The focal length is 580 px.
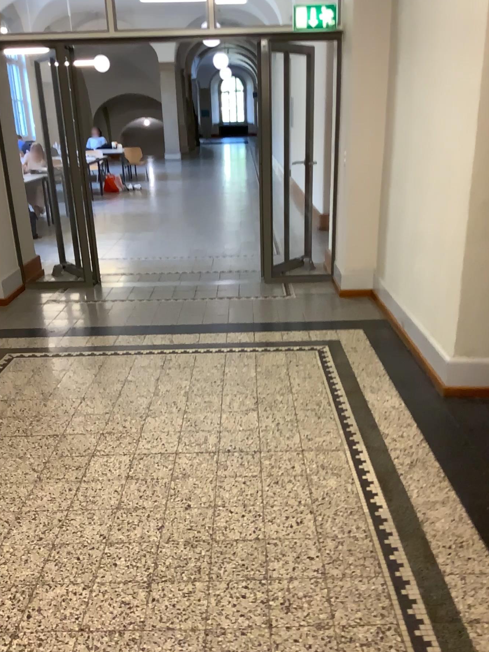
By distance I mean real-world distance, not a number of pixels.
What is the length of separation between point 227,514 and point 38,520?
0.76 meters

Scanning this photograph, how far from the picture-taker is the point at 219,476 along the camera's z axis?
263 centimetres

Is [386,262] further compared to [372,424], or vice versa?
[386,262]

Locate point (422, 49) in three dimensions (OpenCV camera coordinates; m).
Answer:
(1.12, -1.75, 3.63)

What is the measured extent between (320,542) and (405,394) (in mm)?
1339

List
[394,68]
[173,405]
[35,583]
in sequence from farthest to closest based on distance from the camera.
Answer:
1. [394,68]
2. [173,405]
3. [35,583]

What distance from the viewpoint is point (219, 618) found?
1897 mm

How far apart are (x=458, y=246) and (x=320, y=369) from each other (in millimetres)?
1147

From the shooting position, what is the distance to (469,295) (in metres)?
3.09

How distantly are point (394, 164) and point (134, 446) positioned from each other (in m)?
2.97

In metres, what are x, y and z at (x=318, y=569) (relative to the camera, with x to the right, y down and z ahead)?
(0.26, 0.86, 2.08)

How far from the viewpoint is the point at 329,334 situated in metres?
4.27

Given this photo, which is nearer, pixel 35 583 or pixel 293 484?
pixel 35 583

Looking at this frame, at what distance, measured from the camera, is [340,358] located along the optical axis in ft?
12.6

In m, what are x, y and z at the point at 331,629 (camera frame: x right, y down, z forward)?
(0.27, 0.95, 1.84)

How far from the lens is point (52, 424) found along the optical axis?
309cm

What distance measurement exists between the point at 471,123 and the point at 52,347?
118 inches

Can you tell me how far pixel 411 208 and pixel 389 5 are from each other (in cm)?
169

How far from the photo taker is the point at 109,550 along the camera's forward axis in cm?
220

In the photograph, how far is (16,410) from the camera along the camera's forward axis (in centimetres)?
326

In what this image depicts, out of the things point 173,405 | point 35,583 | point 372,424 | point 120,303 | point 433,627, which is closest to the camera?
point 433,627

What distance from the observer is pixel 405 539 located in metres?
2.21

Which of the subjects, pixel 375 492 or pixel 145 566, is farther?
pixel 375 492
